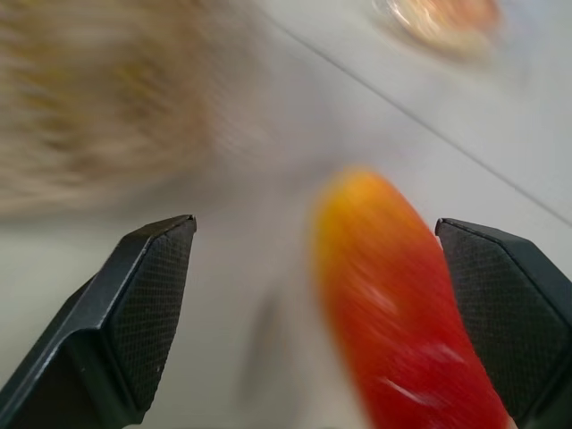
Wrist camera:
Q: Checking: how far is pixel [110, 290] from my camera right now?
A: ~6.2 cm
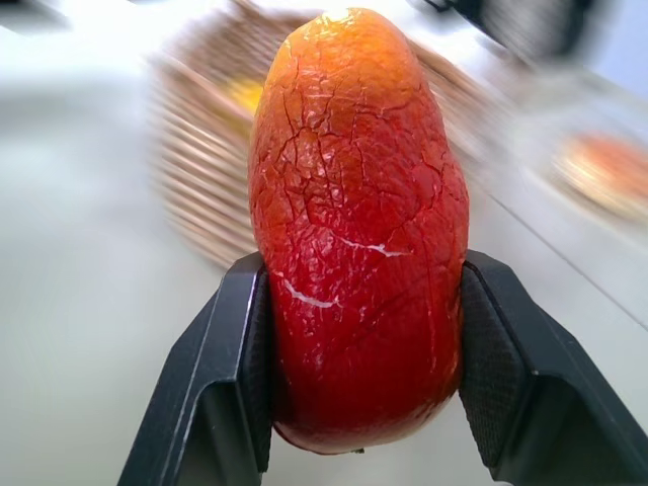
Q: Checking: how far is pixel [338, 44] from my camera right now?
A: ~8.8 cm
